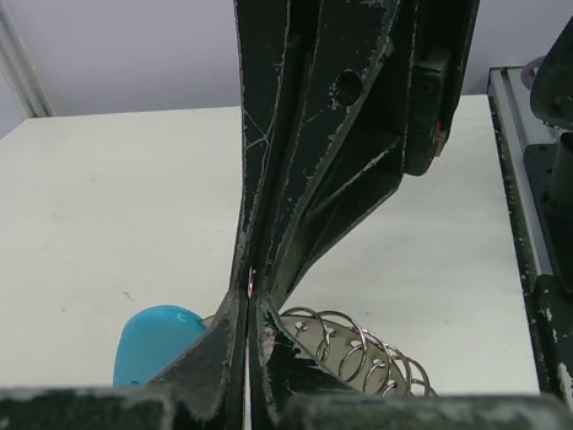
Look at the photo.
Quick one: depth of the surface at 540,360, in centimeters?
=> 30.6cm
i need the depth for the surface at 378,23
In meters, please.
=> 0.117m
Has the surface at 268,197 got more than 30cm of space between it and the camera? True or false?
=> false
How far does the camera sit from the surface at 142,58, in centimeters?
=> 73.7cm
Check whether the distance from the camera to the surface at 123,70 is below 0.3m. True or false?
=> false
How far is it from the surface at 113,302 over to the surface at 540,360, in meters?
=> 0.320m
